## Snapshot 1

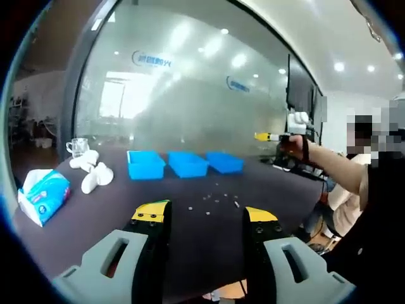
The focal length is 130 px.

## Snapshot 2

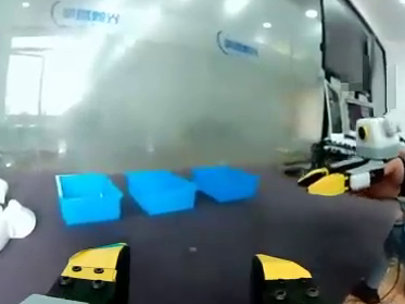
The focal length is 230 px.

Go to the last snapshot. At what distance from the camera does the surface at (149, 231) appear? Roughly 14.7 inches from the viewpoint.
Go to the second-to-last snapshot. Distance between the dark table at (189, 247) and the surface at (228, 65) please ~40.5 inches
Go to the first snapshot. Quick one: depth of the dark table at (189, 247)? The dark table at (189, 247) sits about 6.7 inches away.
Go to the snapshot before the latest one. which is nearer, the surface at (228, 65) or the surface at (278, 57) It's the surface at (228, 65).
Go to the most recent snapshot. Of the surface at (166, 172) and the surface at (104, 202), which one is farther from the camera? It would be the surface at (166, 172).
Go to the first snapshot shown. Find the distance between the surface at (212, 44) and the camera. About 29.2 inches from the camera.
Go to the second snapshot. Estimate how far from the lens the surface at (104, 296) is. The surface at (104, 296) sits about 2.5 inches away.
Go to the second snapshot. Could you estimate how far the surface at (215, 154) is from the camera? Maybe 38.3 inches.
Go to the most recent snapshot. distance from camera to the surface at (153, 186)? Roughly 23.2 inches from the viewpoint.
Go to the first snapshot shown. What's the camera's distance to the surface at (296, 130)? Roughly 14.0 inches from the viewpoint.
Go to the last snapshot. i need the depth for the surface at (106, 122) 27.4 inches or so.
